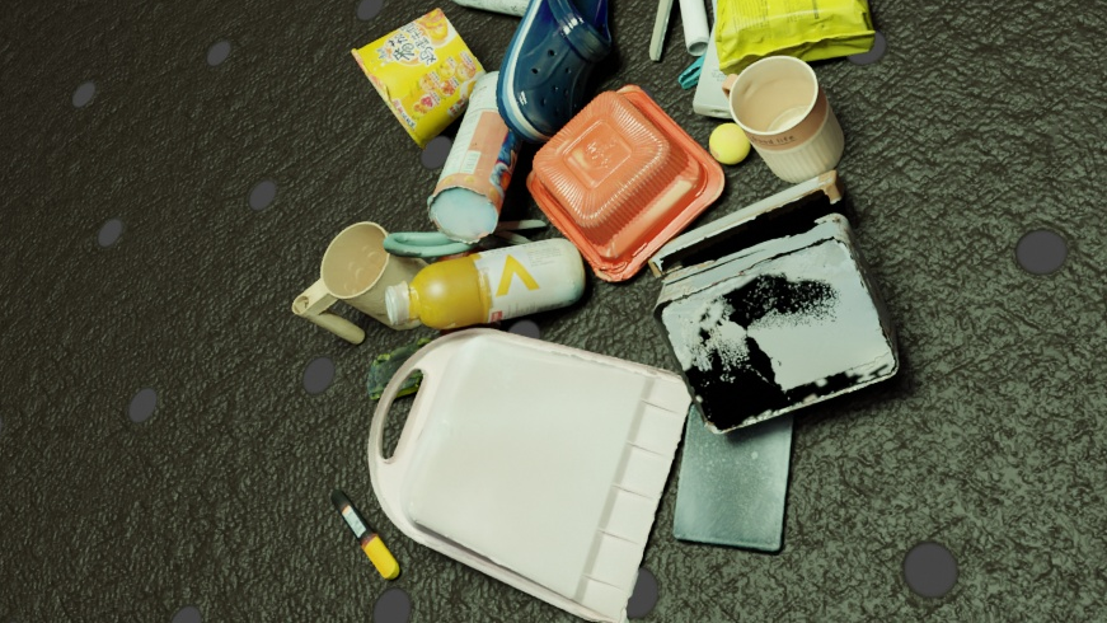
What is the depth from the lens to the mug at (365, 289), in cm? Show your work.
Edge pixels: (383, 227), (320, 327)
Physical size parallel to the image plane ≈ 12.4 cm
Size in the image = √((383 − 320)² + (327 − 227)²) = 118 px
Focal length ≈ 1170 px
Distance = focal length × physical size / size in the image = 1170 × 12.4 / 118 = 122.9 cm
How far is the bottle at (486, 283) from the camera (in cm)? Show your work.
Edge pixels: (386, 306), (585, 267)
Physical size parallel to the image plane ≈ 19.6 cm
Size in the image = √((585 − 386)² + (306 − 267)²) = 203 px
Distance = focal length × physical size / size in the image = 1170 × 19.6 / 203 = 113.0 cm
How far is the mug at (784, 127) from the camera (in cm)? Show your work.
Edge pixels: (757, 60), (814, 177)
Physical size parallel to the image plane ≈ 12.2 cm
Size in the image = √((814 − 757)² + (177 − 60)²) = 130 px
Distance = focal length × physical size / size in the image = 1170 × 12.2 / 130 = 109.8 cm
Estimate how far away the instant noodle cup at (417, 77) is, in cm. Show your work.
Edge pixels: (379, 37), (446, 128)
Physical size parallel to the image plane ≈ 12.7 cm
Size in the image = √((446 − 379)² + (128 − 37)²) = 113 px
Distance = focal length × physical size / size in the image = 1170 × 12.7 / 113 = 131.5 cm
